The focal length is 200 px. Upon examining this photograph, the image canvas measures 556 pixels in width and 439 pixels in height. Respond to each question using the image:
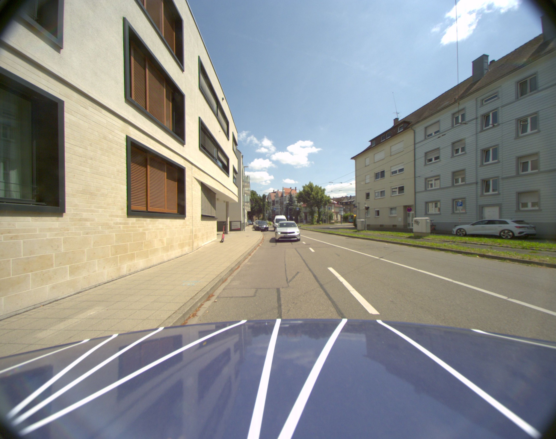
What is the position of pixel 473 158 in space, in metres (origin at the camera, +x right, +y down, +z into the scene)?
(18.99, -6.13, 19.07)

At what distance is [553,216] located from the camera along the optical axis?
564 inches

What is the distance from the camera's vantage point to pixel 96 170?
4.26 meters

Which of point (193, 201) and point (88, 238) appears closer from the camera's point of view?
point (88, 238)

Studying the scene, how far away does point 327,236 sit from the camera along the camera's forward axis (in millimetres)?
19544

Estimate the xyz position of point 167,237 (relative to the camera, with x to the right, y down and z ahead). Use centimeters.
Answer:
(-391, 57, 685)

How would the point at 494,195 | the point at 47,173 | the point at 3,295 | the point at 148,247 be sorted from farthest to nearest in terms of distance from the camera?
the point at 494,195, the point at 148,247, the point at 47,173, the point at 3,295

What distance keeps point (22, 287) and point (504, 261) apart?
1216 centimetres

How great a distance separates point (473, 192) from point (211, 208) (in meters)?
24.4

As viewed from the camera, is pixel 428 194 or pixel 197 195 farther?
pixel 428 194

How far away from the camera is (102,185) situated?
4413 millimetres

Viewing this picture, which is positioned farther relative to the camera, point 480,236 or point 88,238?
point 480,236

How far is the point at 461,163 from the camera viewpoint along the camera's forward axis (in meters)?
20.0

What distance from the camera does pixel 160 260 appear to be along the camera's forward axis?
21.0ft

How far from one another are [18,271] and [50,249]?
50 cm

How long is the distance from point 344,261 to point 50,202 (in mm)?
8135

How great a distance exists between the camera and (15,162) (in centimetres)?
346

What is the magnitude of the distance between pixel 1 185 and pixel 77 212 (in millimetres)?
1001

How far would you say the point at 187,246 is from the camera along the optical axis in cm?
822

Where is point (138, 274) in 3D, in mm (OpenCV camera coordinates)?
(-3904, 1455, 5429)

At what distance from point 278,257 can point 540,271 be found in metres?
8.24

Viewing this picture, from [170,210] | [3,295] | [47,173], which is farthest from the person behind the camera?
[170,210]

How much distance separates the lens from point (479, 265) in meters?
6.69
